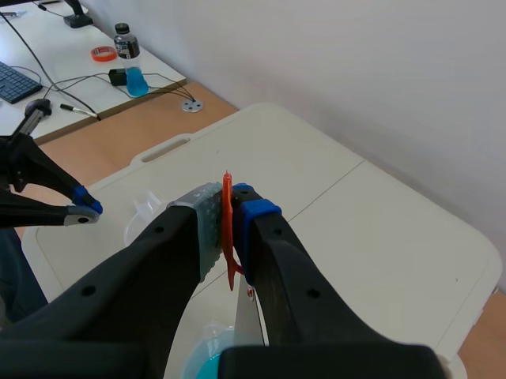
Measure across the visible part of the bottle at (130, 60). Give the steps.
True size ≈ 22.7 cm
Opposite edges: (121, 23), (139, 95)
Size in the image = sqrt((139 - 121)^2 + (95 - 23)^2) = 74 px
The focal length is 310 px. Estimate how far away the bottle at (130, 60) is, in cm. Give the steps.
Depth = focal length * true size / size in the image = 310 * 22.7 / 74 = 95.1 cm
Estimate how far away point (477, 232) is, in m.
0.495
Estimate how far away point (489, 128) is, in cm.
52.5
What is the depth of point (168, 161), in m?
0.570
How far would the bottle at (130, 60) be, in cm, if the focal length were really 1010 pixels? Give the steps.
Depth = focal length * true size / size in the image = 1010 * 22.7 / 74 = 309.8 cm
